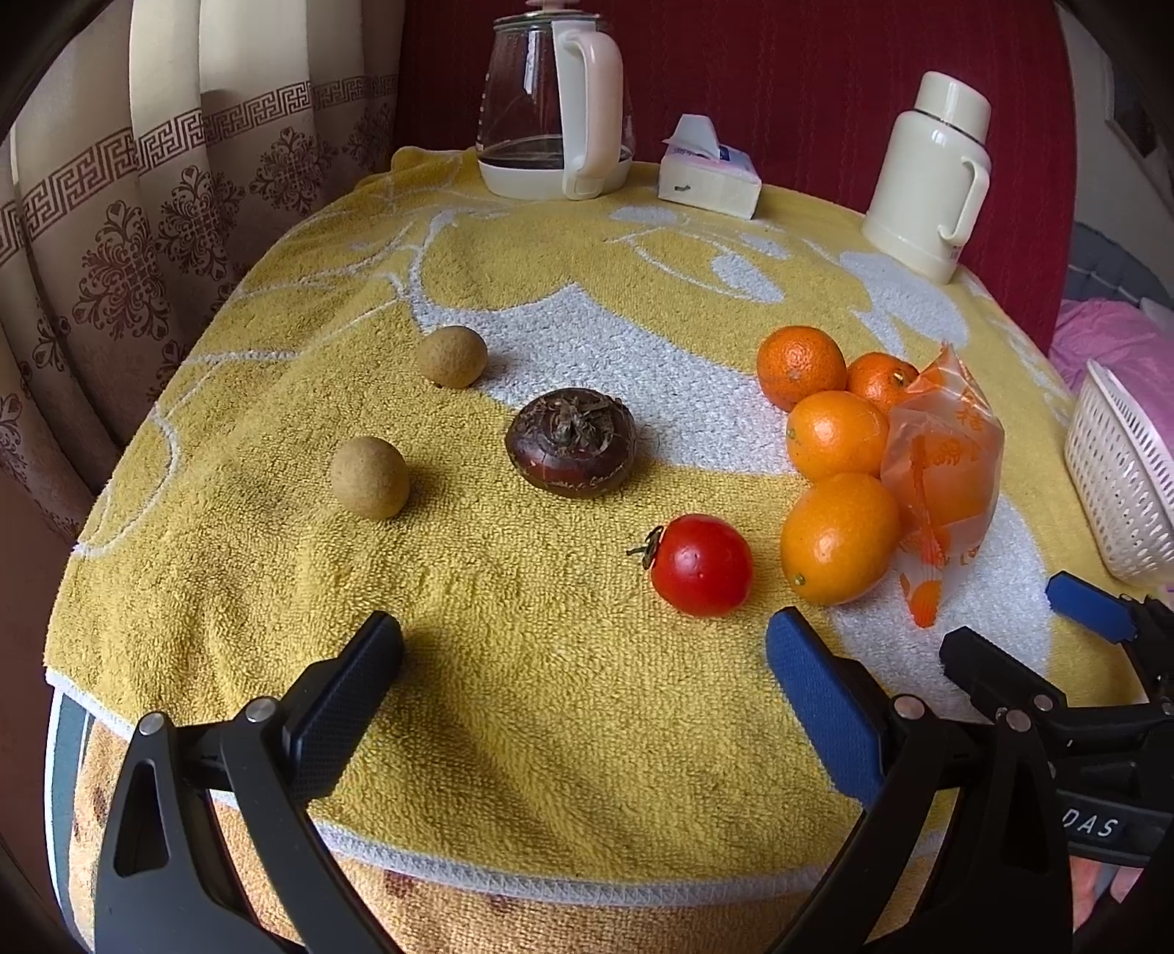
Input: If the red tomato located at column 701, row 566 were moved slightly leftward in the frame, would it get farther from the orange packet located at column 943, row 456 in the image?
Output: yes
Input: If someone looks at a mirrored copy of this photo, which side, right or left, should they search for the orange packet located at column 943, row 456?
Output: left
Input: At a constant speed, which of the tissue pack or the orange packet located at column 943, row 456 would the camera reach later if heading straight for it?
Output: the tissue pack
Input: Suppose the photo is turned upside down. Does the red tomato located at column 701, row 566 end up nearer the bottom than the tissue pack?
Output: no
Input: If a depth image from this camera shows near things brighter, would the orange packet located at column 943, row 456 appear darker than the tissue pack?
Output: no
